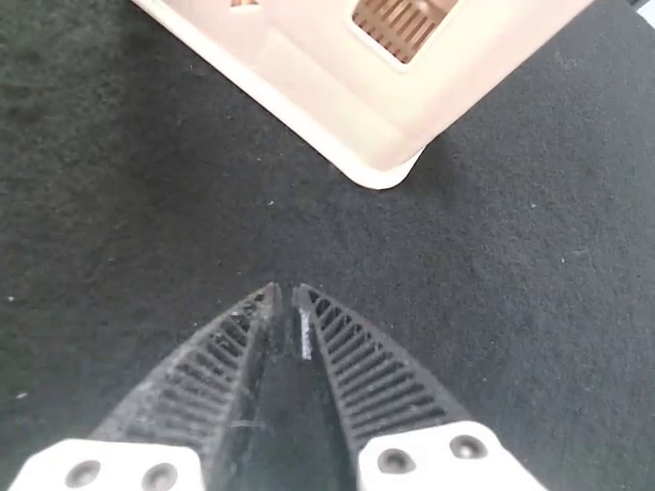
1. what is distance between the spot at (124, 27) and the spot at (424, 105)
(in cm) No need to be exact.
12
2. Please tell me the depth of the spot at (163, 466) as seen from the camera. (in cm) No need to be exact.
8
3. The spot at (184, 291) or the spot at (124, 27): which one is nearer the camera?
spot at (184, 291)
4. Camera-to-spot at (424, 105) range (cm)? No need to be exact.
15
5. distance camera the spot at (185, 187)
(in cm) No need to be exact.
16
